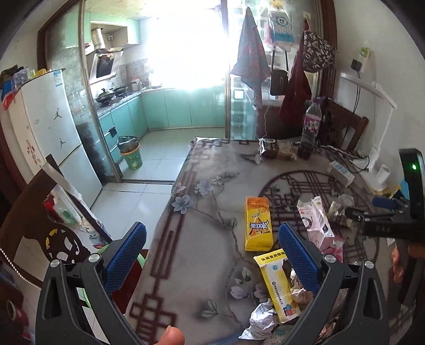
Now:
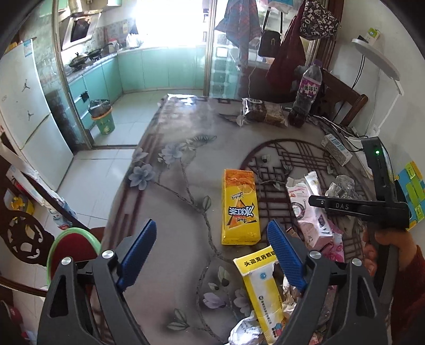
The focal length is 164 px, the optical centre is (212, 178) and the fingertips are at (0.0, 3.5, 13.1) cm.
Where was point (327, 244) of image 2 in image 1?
[329, 247]
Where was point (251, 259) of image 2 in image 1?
[266, 256]
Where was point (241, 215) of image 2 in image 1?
[259, 228]
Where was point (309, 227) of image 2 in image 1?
[316, 233]
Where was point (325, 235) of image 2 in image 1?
[328, 236]
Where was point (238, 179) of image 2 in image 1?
[256, 203]
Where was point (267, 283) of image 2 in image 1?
[278, 272]
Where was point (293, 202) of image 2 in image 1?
[302, 217]
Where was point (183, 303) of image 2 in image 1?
[214, 295]
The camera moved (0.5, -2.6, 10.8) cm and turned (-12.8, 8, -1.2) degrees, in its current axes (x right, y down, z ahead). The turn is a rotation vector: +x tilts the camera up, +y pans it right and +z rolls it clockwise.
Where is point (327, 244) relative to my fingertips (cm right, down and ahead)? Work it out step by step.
Match in image 1: (329, 247)
Lens distortion: too large to triangulate
Depth by eye ≈ 21.4 cm
Right of the camera ≈ 19.9 cm
Down from the camera ≈ 11.3 cm
From the fingertips = (right, down, depth) − fingertips = (19.9, 11.3, 21.4) − (0.0, 3.5, 13.1) = (19.9, 7.8, 8.3) cm
Between the fingers? no
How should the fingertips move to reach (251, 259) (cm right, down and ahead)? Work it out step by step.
Match in image 1: (266, 256)
Lens distortion: too large to triangulate
Depth by eye ≈ 19.8 cm
Right of the camera ≈ 5.3 cm
Down from the camera ≈ 10.9 cm
From the fingertips = (right, down, depth) − fingertips = (5.3, 10.9, 19.8) − (0.0, 3.5, 13.1) = (5.3, 7.4, 6.7) cm
Between the fingers? no
